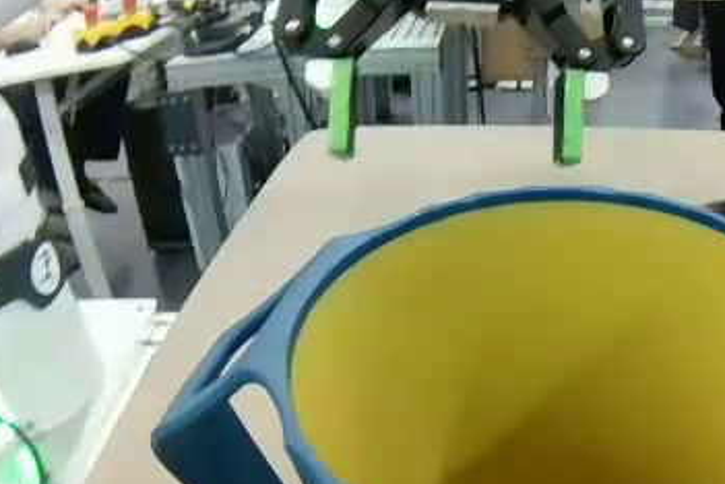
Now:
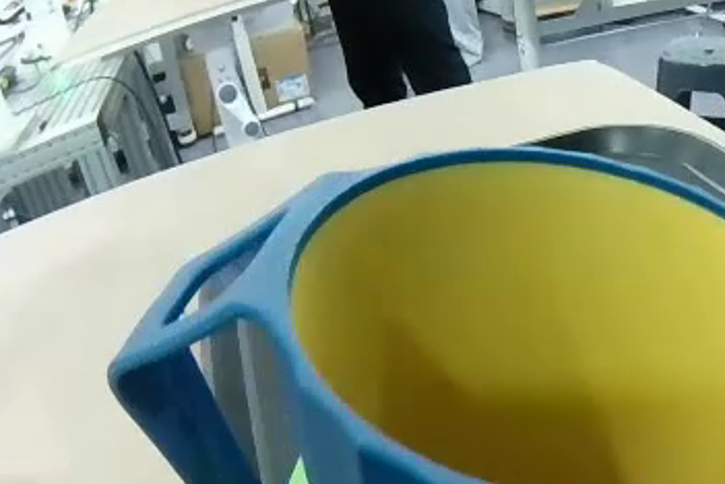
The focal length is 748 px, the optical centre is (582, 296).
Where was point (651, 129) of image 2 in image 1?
out of view
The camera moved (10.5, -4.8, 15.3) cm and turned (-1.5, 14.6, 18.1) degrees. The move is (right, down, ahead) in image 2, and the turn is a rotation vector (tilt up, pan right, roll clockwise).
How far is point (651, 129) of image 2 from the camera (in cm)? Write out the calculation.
In image 1: out of view, so can't triangulate
Depth ≈ 41.1 cm
